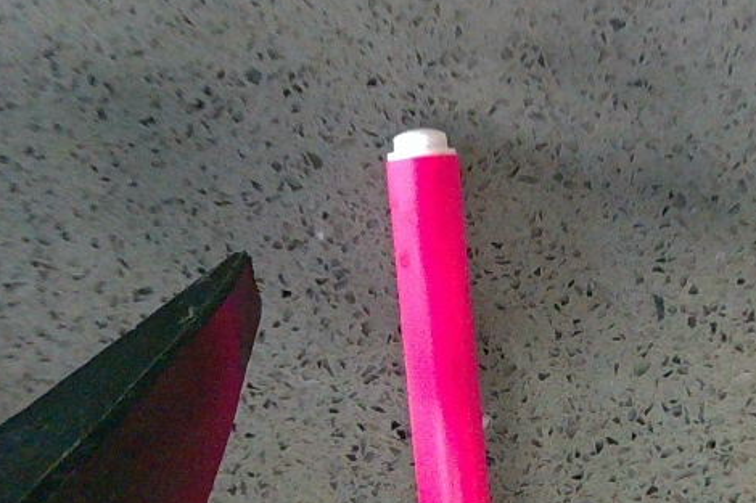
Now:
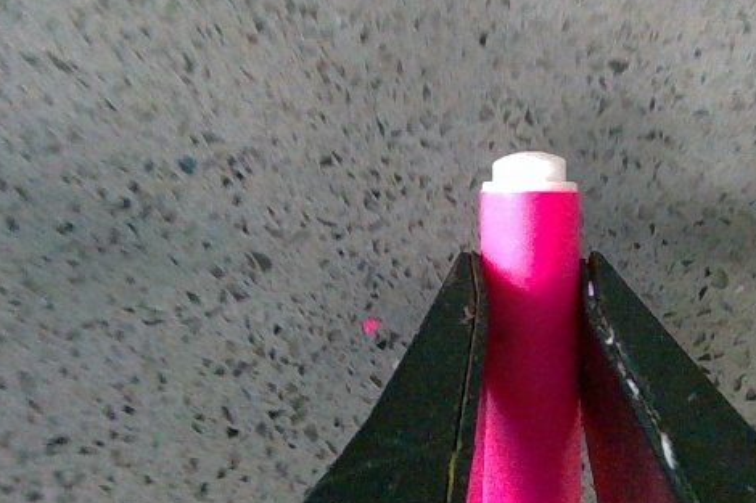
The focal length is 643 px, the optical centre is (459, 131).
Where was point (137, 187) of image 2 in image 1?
[210, 91]
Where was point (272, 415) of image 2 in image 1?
[319, 282]
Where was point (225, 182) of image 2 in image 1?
[286, 93]
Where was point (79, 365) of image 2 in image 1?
[160, 233]
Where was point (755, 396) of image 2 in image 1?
[696, 291]
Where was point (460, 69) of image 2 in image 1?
[488, 15]
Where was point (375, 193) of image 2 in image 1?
[411, 112]
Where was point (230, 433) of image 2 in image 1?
[284, 293]
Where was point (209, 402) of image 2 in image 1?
[268, 269]
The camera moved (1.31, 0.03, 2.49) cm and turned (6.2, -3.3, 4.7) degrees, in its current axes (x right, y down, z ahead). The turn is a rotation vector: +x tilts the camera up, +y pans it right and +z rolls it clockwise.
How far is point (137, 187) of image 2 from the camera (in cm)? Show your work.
Same point in image 1: (210, 91)
Lens distortion: small
Corrected for the turn = (210, 91) rotated by (-6.2, 3.3, -4.7) degrees = (252, 179)
Disparity in x = 252 − 137 = 115 px
Pixels from centre = 252 − 459 = -207 px
Depth = (focal length × move right − pixels from centre × move ahead) ÷ disparity = (643 × 1.31 − (-207) × 2.49) ÷ 115 = (842.33 − (-515.43)) ÷ 115 = 1357.76 ÷ 115 = 11.8 cm
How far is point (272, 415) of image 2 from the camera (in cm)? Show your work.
Same point in image 1: (319, 282)
Lens distortion: small
Corrected for the turn = (319, 282) rotated by (-6.2, 3.3, -4.7) degrees = (369, 365)
Disparity in x = 369 − 272 = 97 px
Pixels from centre = 369 − 459 = -90 px
Depth = (focal length × move right − pixels from centre × move ahead) ÷ disparity = (643 × 1.31 − (-90) × 2.49) ÷ 97 = (842.33 − (-224.1)) ÷ 97 = 1066.43 ÷ 97 = 11.0 cm
